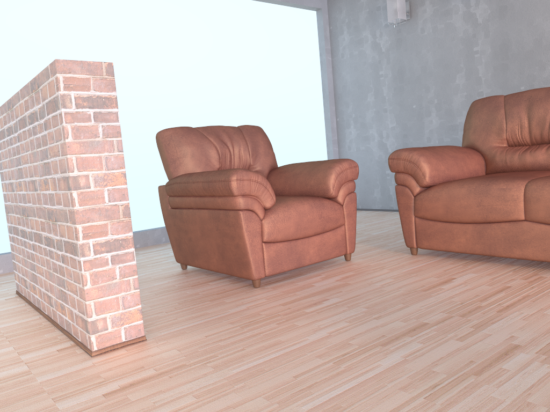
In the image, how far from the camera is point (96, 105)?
5.62 ft

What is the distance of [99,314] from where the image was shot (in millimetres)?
1735

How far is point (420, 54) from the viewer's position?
463 centimetres

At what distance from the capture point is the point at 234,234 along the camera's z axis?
8.01 feet

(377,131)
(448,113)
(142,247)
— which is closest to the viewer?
(142,247)

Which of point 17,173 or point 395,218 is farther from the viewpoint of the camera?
point 395,218

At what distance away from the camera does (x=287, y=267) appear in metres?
2.56

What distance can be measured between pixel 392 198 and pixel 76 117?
396 cm

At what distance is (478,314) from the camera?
1.81 m

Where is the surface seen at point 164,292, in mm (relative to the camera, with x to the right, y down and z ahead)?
(-592, 463, 2556)

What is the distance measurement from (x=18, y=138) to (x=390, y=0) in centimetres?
372

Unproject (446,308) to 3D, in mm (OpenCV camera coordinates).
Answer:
(688, 410, 1909)

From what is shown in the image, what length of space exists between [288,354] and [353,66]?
14.2 ft

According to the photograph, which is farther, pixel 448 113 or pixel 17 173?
pixel 448 113

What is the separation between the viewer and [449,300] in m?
2.01

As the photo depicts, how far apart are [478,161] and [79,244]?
2.50 m

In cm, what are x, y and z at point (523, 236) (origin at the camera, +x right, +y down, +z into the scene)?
(123, 15, 236)

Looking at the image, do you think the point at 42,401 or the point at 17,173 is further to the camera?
the point at 17,173

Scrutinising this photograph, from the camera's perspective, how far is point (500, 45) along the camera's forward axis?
4.03m

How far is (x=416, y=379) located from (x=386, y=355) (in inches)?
6.9

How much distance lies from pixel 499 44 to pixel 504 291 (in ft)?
9.14

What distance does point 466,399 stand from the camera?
1.21 m

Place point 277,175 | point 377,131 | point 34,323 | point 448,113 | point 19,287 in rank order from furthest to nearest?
point 377,131 > point 448,113 > point 277,175 > point 19,287 > point 34,323
